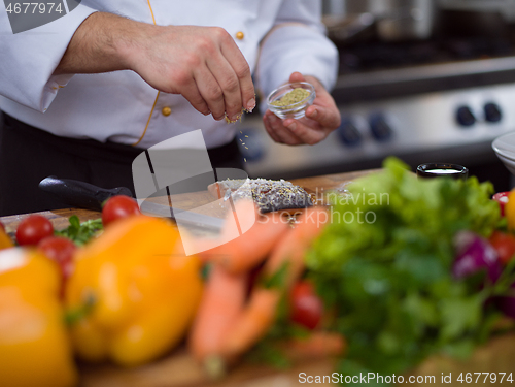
Is the breadth of the yellow bell pepper near x=133, y=292 smaller than 240 millimetres?
Answer:
yes
width of the kitchen knife in millimeters? Say it as you would aloud.
Answer:
forty-one millimetres
How far is the kitchen knife from where the picture was taken in millimeters? Say it as you would aloud.
Answer:
nine hundred forty-eight millimetres
Figure out whether the small glass bowl near x=442, y=170 or the yellow bell pepper near x=133, y=292 is nearer the camera.
Answer:
the yellow bell pepper
What does the small glass bowl near x=442, y=170 measure lengthwise in millimeters? Say it as you would aloud.
Answer:
sixty-two millimetres
